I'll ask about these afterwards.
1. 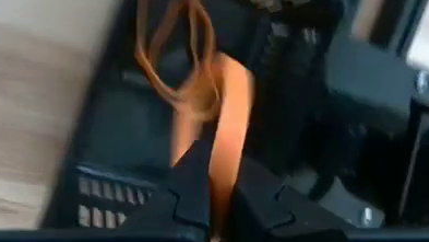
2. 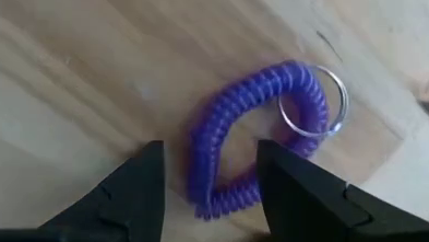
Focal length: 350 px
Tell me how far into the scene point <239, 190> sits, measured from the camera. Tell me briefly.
Around 124 mm.
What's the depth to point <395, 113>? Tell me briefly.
Depth: 143 mm.
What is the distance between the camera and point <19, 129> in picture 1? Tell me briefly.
192 mm, roughly.
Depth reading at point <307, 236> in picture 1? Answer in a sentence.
The camera is 49 mm from point <307, 236> in picture 1.
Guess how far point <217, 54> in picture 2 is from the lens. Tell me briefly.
Roughly 108 mm.
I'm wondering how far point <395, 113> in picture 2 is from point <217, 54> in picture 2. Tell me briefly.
About 79 mm apart.
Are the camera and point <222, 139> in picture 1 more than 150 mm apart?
No
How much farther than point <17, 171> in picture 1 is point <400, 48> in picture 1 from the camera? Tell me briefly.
Looks like 59 mm.
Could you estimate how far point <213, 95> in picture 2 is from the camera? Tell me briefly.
Somewhere near 113 mm.
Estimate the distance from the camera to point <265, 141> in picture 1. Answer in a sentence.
It's roughly 224 mm from the lens.
